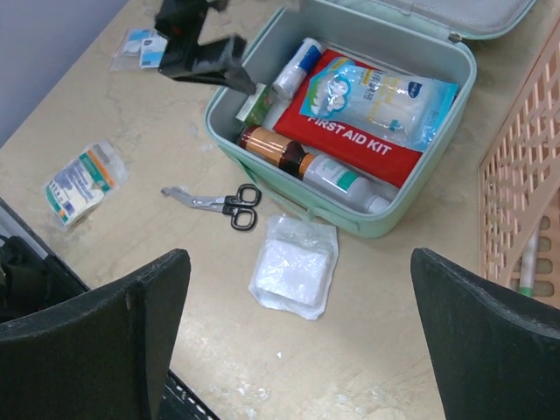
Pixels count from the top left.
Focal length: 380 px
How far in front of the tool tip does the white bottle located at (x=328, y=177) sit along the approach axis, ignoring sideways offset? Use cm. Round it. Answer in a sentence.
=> The remaining forward travel before the fingers are even with the white bottle located at (x=328, y=177) is 22 cm.
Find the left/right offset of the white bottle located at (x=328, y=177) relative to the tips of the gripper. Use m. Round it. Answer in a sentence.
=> For the fingers to line up with the white bottle located at (x=328, y=177), the hand should shift 0.03 m to the right.
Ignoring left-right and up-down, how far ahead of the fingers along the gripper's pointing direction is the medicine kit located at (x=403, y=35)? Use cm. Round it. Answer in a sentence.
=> The axial distance from the jaws to the medicine kit located at (x=403, y=35) is 35 cm.
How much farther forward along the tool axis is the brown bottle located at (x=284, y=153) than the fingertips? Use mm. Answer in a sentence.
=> The forward offset of the brown bottle located at (x=284, y=153) from the gripper's fingertips along the gripper's pointing direction is 254 mm.
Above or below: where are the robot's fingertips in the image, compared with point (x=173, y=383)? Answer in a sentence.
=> In the image, the robot's fingertips are above point (x=173, y=383).
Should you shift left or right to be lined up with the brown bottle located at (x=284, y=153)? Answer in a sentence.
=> Relative to the gripper, the brown bottle located at (x=284, y=153) is on the left.
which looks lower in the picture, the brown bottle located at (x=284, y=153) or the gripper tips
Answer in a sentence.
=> In the picture, the gripper tips appear lower than the brown bottle located at (x=284, y=153).
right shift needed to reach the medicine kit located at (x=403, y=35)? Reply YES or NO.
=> YES.
